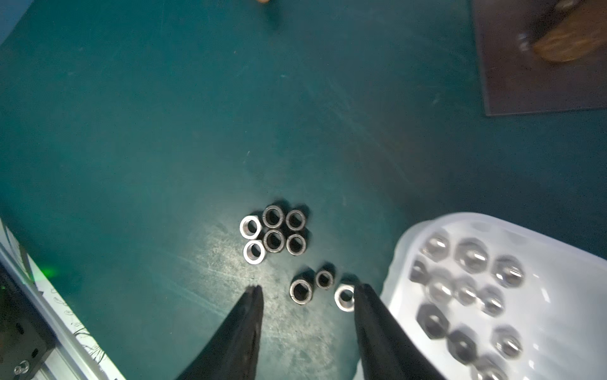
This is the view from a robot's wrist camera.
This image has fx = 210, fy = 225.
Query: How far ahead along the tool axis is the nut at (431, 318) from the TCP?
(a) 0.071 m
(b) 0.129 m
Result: a
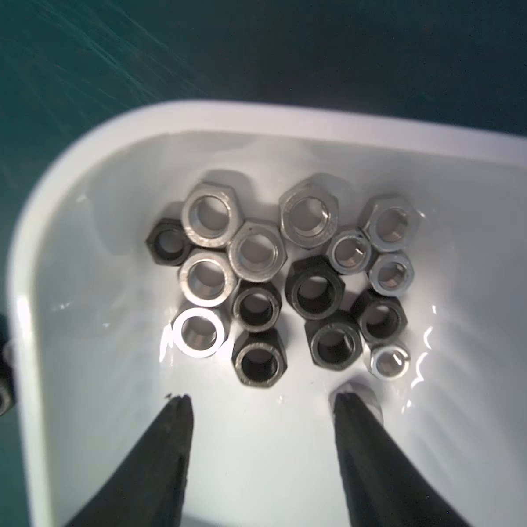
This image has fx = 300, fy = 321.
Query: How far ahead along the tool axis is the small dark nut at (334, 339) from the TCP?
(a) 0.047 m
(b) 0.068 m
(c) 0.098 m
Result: a
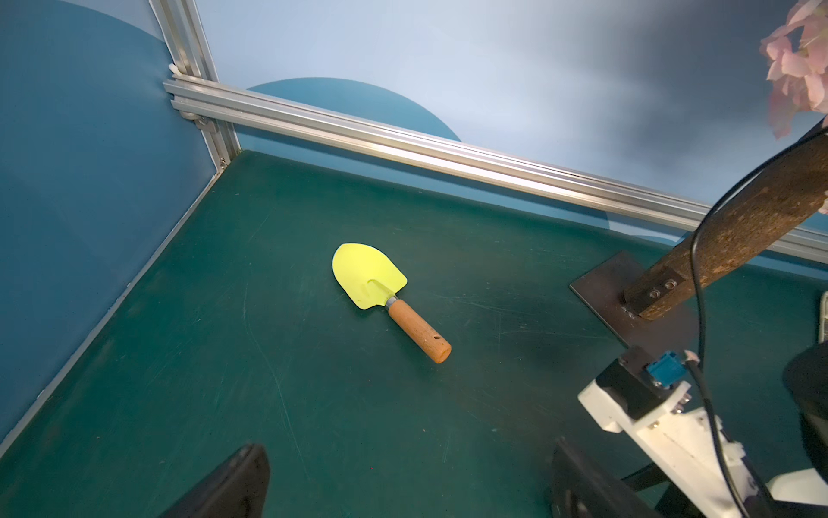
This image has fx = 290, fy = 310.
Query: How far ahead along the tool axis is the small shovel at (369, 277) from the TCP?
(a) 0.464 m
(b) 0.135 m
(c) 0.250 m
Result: c
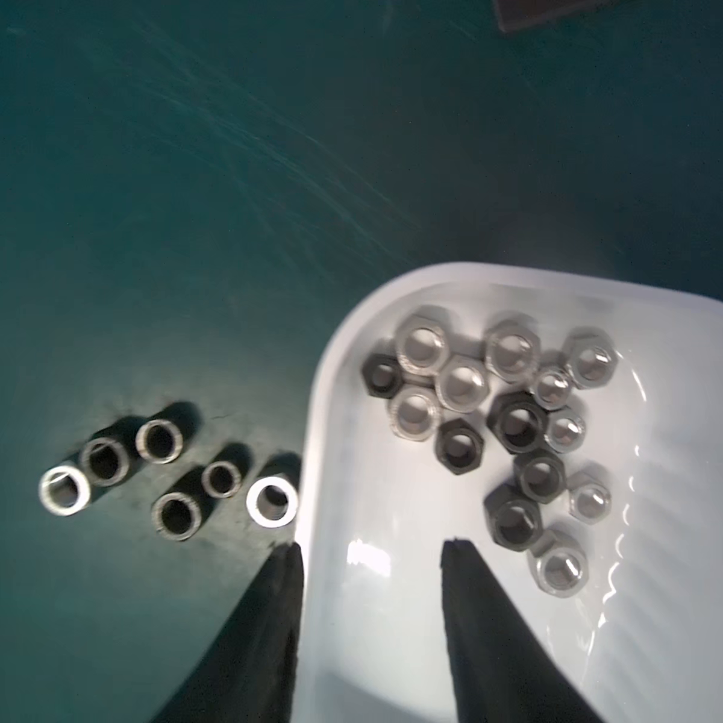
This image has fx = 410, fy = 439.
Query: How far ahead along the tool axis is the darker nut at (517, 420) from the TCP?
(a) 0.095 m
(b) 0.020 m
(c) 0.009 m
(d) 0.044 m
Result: a
